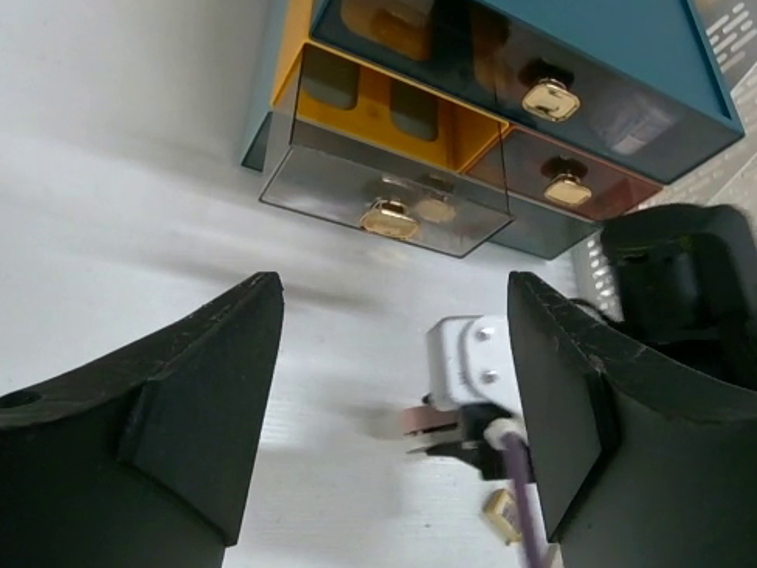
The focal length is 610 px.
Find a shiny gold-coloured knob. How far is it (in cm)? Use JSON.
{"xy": [387, 218], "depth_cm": 38.0}
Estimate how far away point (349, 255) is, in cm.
51.2
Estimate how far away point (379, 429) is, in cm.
45.0
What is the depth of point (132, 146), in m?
0.46
